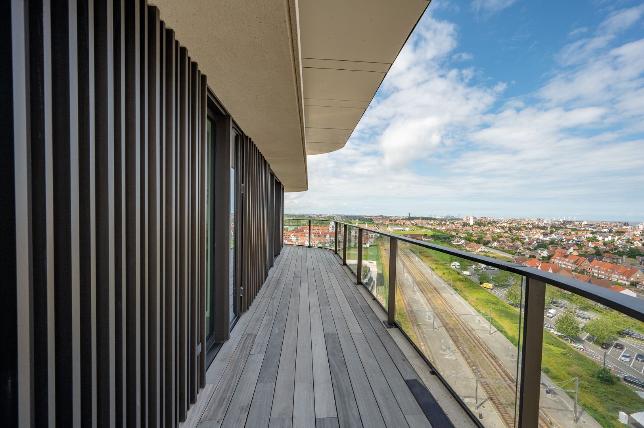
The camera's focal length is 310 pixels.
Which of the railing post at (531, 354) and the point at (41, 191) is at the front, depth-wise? the point at (41, 191)
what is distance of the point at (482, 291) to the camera 192 cm
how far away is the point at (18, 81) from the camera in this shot 101 cm
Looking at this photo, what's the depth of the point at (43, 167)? 108 cm
